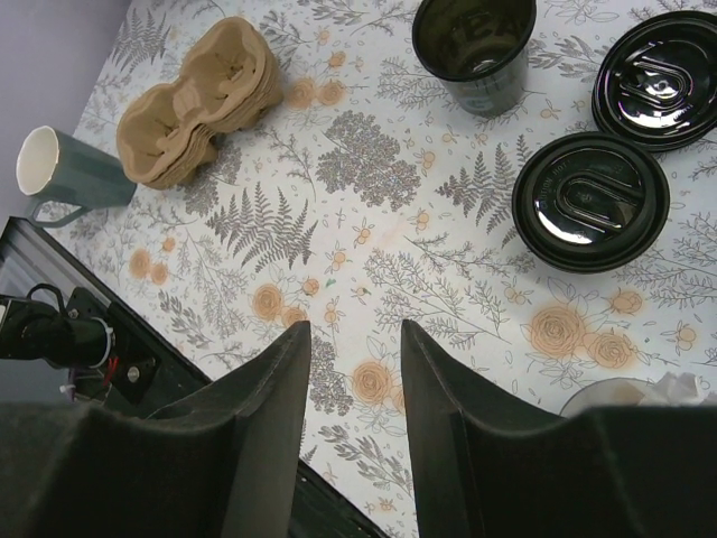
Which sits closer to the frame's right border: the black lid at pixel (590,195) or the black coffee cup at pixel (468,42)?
The black lid.
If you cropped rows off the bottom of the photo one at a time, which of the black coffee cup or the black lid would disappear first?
The black lid.
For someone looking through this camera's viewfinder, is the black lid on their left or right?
Right.
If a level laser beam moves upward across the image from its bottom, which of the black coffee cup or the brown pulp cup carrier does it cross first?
The brown pulp cup carrier.
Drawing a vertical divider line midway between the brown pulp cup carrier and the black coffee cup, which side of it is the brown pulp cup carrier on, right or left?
Left.
